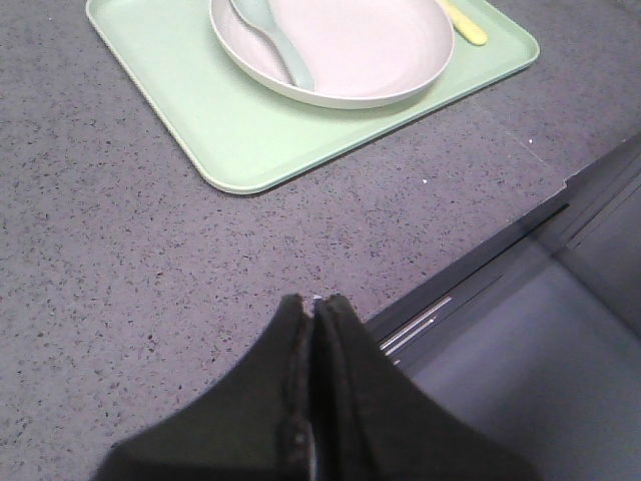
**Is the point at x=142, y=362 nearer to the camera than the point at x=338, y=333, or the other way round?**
point at x=338, y=333

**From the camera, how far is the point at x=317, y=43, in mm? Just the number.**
459

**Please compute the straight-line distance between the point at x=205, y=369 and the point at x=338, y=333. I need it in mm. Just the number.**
210

